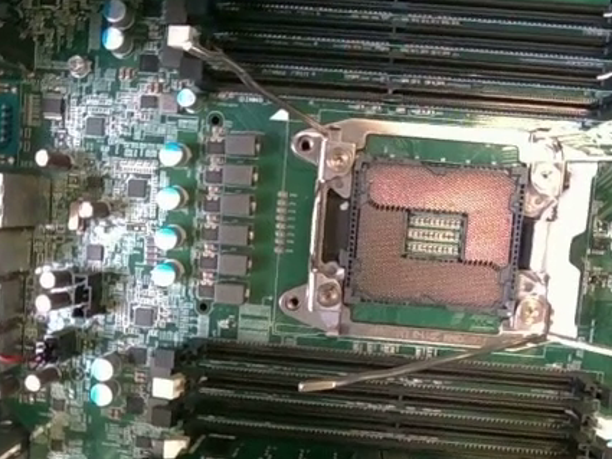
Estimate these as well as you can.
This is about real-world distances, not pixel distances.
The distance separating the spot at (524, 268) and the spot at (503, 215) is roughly 0.8 inches.
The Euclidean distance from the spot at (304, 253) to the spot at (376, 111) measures 2.2 inches.
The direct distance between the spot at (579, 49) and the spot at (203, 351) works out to 6.5 inches.
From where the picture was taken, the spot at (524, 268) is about 7.6 inches away.
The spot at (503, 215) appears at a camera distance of 7.6 inches.
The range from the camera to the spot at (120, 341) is 8.3 inches.
